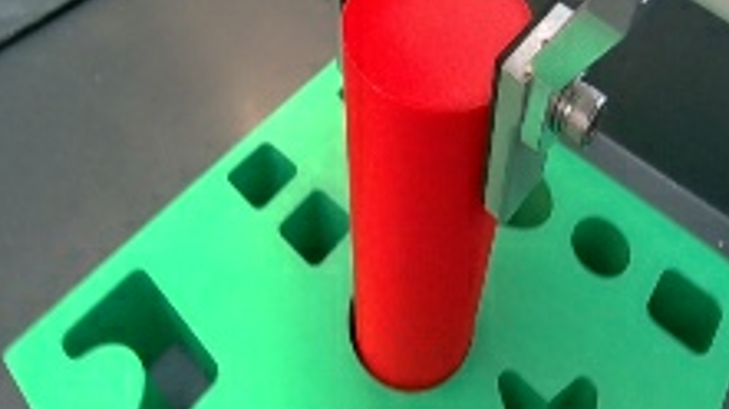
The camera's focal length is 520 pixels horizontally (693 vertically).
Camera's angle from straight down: 42 deg
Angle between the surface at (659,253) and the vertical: 90 deg
